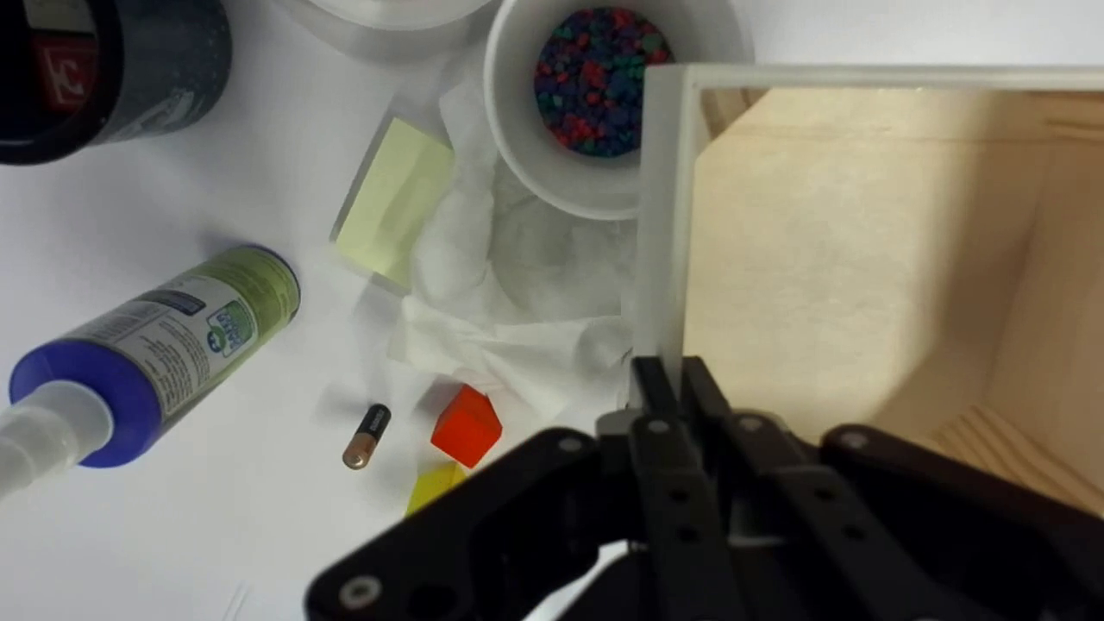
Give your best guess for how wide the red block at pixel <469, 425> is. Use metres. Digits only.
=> 0.032
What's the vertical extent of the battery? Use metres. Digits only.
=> 0.050
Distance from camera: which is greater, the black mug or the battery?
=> battery
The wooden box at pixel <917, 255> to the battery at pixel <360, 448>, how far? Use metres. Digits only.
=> 0.264
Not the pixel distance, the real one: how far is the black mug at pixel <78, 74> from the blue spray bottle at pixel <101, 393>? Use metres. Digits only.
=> 0.144
